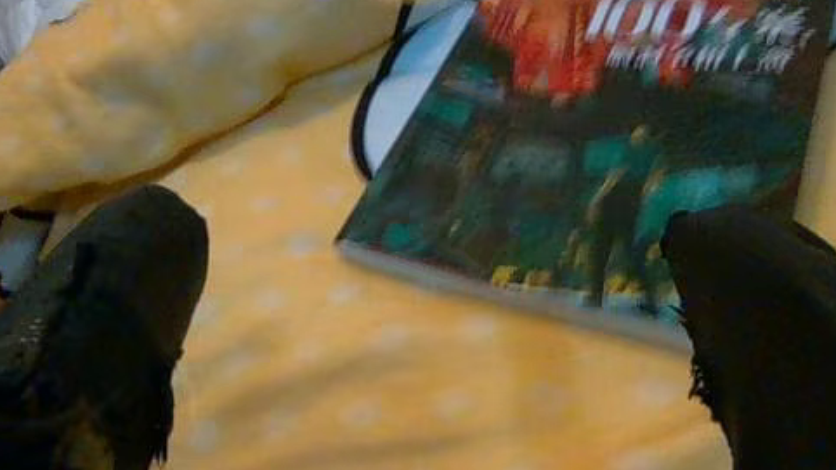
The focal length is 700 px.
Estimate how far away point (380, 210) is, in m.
0.256
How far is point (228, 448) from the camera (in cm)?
22.0
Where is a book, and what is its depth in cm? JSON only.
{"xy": [630, 80], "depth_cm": 25.8}
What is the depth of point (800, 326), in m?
0.072
